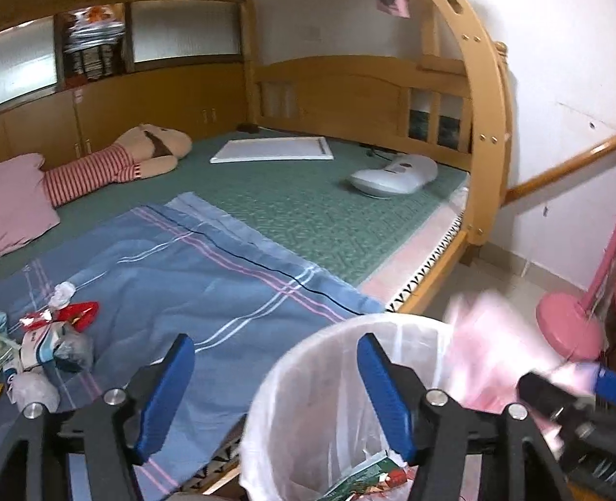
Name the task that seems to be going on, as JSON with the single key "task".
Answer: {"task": "putting trash from the bed into a lined bin"}
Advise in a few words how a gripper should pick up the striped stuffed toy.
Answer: Grip its soft body gently.
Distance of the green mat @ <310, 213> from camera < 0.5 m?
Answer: no
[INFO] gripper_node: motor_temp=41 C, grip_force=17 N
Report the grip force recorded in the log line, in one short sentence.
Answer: The recorded grip force is 17 N.
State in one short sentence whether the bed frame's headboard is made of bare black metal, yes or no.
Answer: No, the headboard is wooden.
